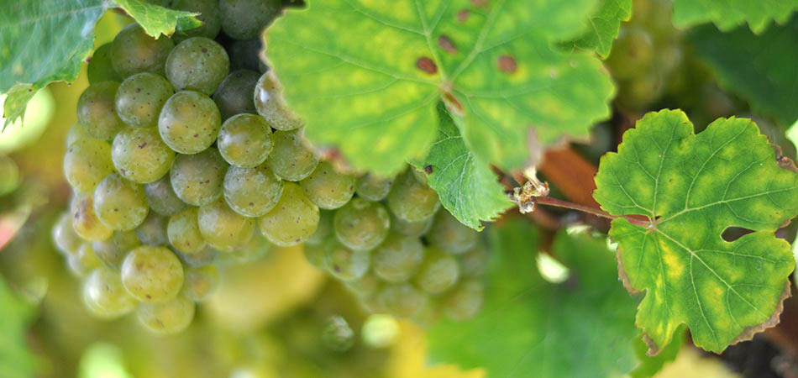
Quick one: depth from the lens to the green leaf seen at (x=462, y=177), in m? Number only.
0.210
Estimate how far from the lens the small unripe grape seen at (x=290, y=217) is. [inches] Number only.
9.0
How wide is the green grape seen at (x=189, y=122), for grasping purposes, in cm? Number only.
1.4
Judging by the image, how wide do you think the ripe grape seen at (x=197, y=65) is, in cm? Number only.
1.4
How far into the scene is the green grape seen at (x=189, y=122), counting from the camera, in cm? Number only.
21.4
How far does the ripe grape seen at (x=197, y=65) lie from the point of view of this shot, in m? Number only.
0.220
